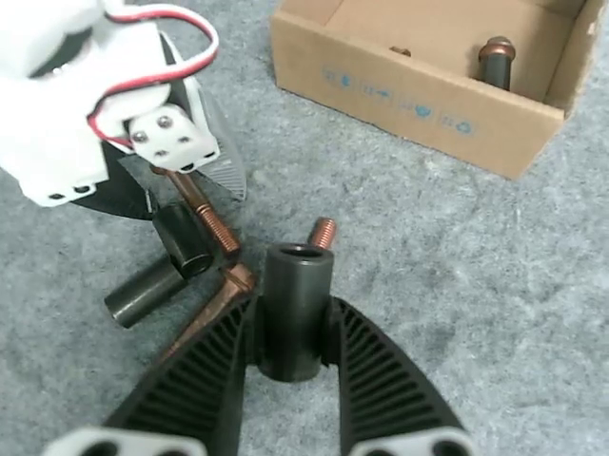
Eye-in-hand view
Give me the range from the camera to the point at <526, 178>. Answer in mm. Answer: about 232 millimeters
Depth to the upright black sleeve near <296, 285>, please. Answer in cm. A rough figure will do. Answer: about 12 centimeters
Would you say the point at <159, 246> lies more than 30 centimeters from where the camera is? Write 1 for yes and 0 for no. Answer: 0
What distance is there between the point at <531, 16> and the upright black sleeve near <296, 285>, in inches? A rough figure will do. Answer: about 11 inches
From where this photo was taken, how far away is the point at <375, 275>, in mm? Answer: about 209 millimeters
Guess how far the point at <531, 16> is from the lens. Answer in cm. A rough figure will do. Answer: about 28 centimeters
